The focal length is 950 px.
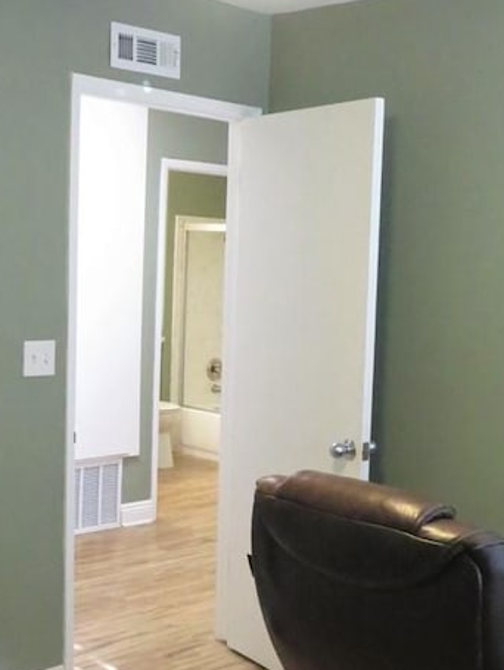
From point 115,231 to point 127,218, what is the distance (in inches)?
4.2

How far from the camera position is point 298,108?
12.2 feet

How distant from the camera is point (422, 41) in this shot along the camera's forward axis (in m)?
3.28

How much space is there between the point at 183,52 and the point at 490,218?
1.30 metres

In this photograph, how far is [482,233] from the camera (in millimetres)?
3098

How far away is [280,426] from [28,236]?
3.62 feet

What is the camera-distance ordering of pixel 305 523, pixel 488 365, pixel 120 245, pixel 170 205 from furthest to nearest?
pixel 170 205 → pixel 120 245 → pixel 488 365 → pixel 305 523

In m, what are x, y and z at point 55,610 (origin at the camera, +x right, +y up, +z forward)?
(-0.68, -0.95, 3.27)

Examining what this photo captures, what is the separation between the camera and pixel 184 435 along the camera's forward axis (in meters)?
7.69

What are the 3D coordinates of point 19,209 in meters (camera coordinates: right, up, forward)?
(-0.74, 0.40, 3.09)

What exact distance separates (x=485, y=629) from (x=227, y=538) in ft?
7.96

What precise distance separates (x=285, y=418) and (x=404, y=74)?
130cm

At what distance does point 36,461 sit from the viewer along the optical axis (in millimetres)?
3191

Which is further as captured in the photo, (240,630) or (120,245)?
(120,245)

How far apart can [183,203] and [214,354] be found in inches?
48.9

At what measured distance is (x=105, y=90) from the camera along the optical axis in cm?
330

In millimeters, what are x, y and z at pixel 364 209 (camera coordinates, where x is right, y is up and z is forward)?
(376, 416, 3143)

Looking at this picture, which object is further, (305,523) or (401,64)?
(401,64)

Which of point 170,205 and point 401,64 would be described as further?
point 170,205

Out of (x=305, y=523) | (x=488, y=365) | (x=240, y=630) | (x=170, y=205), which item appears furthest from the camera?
(x=170, y=205)

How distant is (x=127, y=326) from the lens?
5.38 meters

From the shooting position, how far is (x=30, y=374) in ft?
10.3

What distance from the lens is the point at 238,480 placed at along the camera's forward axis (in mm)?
3632
